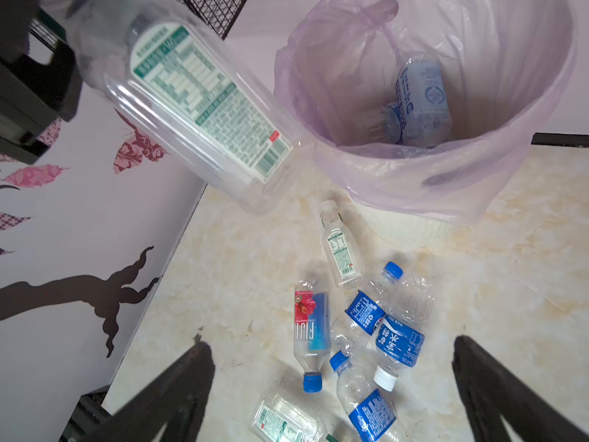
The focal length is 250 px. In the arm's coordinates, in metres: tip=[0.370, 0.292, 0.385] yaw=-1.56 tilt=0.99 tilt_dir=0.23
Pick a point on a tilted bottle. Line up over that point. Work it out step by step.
Tilted bottle: pixel (203, 111)
Spot straight below the gripper: (396, 348)
Offset right in the picture ≈ -0.054 m
Offset up in the picture ≈ 0.100 m
Picture right, in the arm's axes = (cos(yaw), sin(yaw)) = (cos(-1.56), sin(-1.56)) = (0.011, -1.000)
Picture up, in the arm's axes = (-sin(yaw), cos(yaw)) = (1.000, 0.011)
Move = offset right × picture right + offset up × picture up = -0.054 × (0.011, -1.000) + 0.100 × (1.000, 0.011) = (0.099, 0.055) m
Goal = tip + move = (0.370, 0.292) + (0.099, 0.055) = (0.469, 0.347) m
Length of the move = √(0.099² + 0.055²) = 0.113 m
Lined up to begin with (within 0.02 m)? 0.113 ≥ 0.02, so no
